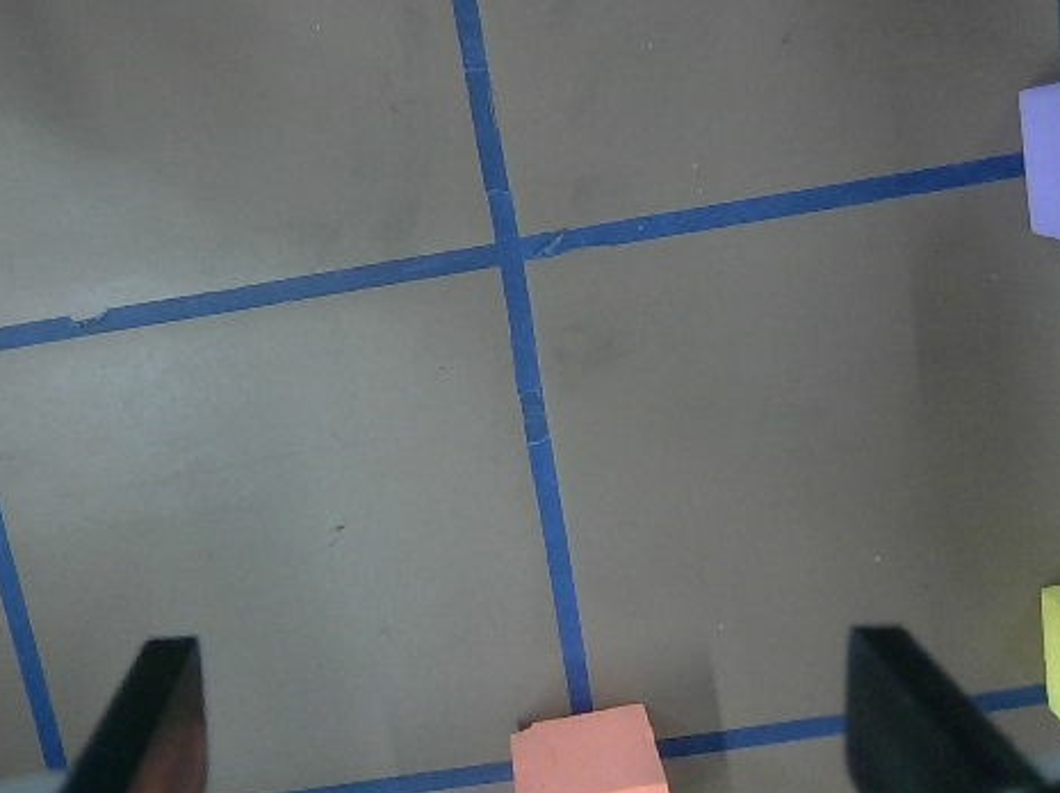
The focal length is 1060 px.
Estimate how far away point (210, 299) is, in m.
0.450
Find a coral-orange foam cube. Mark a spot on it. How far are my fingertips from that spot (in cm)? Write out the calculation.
Where the fingertips would meet: pixel (518, 655), depth ≈ 16.0 cm
Coral-orange foam cube: pixel (589, 764), depth ≈ 43.9 cm
Ahead = object depth - fingertip depth = 43.9 - 16.0 = 27.9 cm
Right of the fingertips ≈ 5.0 cm
Down from the fingertips ≈ 14.6 cm
Distance = √(ahead² + right² + down²) = √(27.9² + 5.0² + 14.6²) = 31.9 cm
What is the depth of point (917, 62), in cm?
42.5
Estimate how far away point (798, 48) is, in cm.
42.6
